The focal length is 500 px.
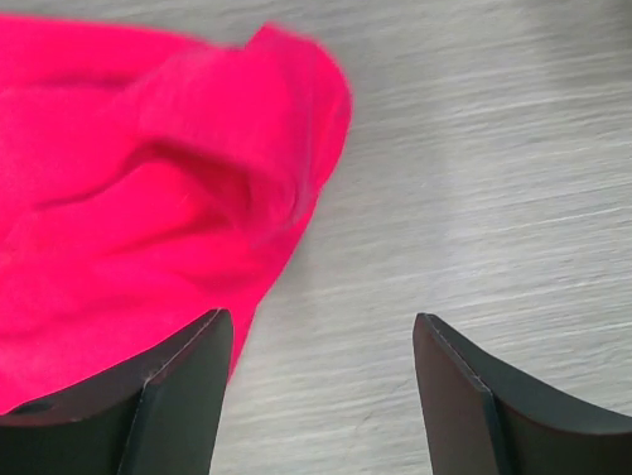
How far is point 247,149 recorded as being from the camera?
0.20 metres

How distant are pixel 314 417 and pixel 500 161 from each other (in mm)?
179

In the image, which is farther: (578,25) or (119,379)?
(578,25)

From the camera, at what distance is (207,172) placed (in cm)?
23.3

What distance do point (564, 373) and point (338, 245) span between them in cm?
15.5

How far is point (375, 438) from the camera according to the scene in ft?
0.94

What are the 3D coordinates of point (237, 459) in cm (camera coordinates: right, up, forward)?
(-4.6, -13.1, 28.7)

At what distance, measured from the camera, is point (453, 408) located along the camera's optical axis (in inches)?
3.98

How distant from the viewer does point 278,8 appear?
0.26 m

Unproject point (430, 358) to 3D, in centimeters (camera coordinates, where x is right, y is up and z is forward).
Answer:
(3.0, -3.1, 12.5)

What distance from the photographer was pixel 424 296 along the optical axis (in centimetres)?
27.6

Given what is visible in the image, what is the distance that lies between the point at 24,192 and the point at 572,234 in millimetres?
294

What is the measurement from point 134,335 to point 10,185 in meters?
0.10

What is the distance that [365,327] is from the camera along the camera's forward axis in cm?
27.7

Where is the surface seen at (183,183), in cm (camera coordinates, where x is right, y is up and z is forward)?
(-6.4, 2.6, 24.1)

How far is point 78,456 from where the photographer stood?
6.0 cm

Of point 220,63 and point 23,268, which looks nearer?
point 220,63

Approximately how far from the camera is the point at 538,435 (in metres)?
0.06

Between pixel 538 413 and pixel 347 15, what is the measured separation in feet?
0.76

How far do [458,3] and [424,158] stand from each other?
80 mm

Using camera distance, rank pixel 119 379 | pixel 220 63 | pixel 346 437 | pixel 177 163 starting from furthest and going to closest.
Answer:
pixel 346 437, pixel 177 163, pixel 220 63, pixel 119 379

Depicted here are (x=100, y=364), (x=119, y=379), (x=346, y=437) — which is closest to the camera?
(x=119, y=379)

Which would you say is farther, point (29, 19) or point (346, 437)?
point (346, 437)
